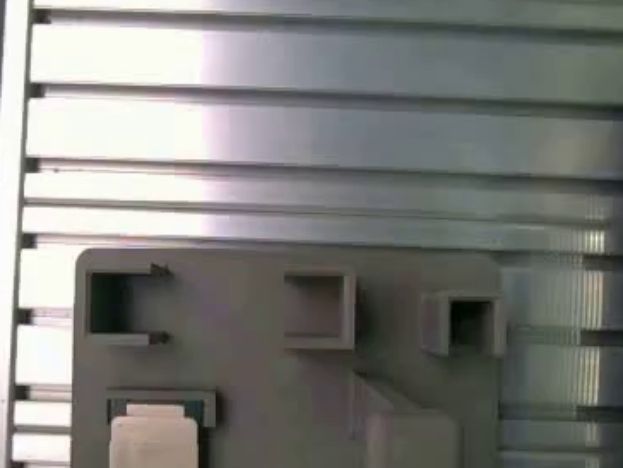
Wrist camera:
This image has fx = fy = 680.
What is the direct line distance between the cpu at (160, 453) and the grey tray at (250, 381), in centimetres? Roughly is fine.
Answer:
6
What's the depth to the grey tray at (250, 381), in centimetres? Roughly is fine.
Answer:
34
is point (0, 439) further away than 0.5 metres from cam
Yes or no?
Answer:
no
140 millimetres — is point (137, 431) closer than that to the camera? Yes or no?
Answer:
no
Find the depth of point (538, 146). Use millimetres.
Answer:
367
